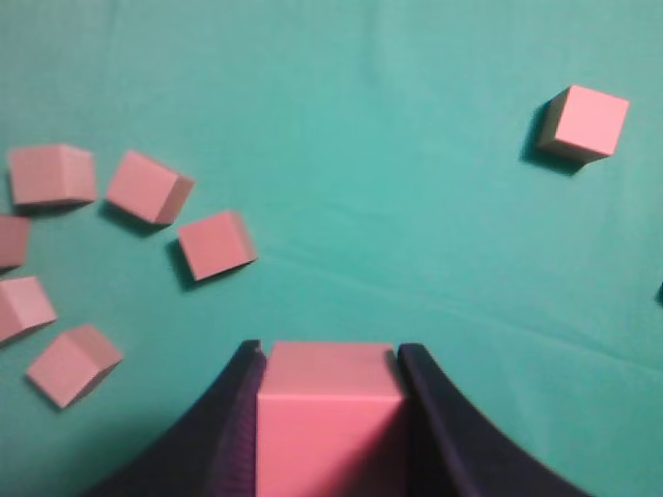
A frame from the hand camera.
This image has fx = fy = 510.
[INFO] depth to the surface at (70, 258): 30.1 centimetres
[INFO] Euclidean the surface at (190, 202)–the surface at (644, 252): 26.1 centimetres
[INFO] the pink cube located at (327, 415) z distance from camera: 9.7 centimetres
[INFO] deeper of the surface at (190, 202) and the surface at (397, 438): the surface at (190, 202)
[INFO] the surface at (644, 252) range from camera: 28.9 centimetres
